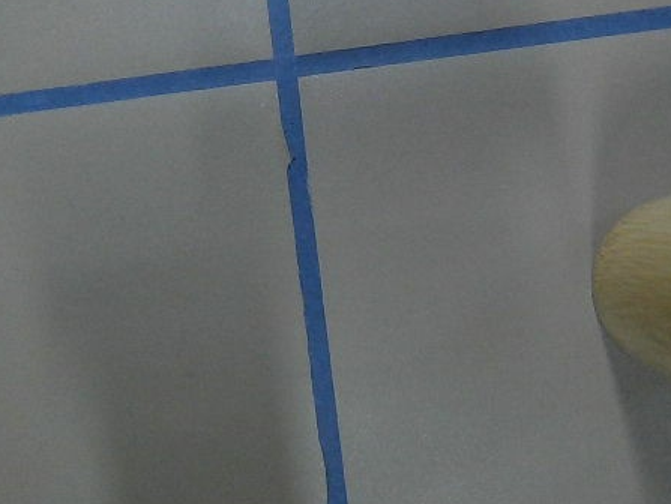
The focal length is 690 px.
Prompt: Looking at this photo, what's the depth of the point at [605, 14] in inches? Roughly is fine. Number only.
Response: 12

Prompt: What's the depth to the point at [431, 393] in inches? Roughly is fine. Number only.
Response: 13

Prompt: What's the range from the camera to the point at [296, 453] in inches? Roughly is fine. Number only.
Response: 13

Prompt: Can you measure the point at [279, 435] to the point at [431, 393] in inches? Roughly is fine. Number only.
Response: 3

